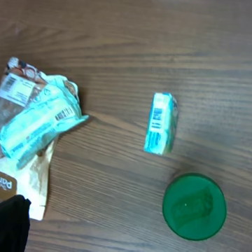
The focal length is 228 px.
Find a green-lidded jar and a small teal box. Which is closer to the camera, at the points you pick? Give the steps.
Green-lidded jar: at (193, 206), depth ≈ 22.8 cm
Small teal box: at (160, 124), depth ≈ 27.5 cm
Compare the depths: 22.8 < 27.5
Closer: green-lidded jar
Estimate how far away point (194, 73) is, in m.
0.33
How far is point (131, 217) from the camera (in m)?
0.33
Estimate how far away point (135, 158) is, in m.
0.33
